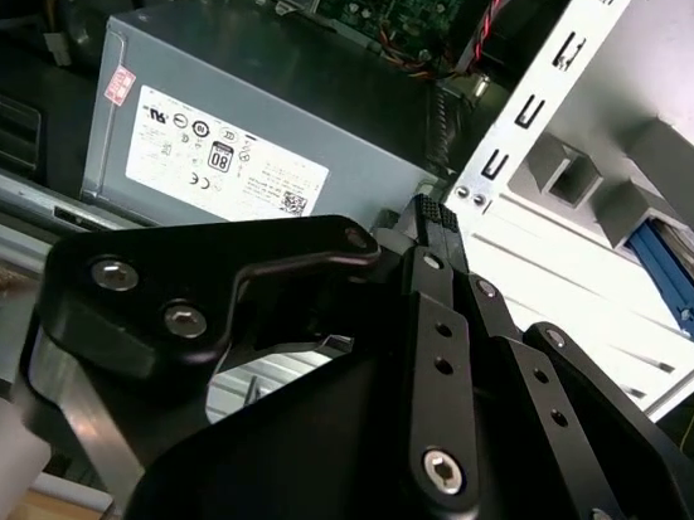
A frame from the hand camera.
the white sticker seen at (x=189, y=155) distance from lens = 20.3 cm
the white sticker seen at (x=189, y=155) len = 7.7 cm
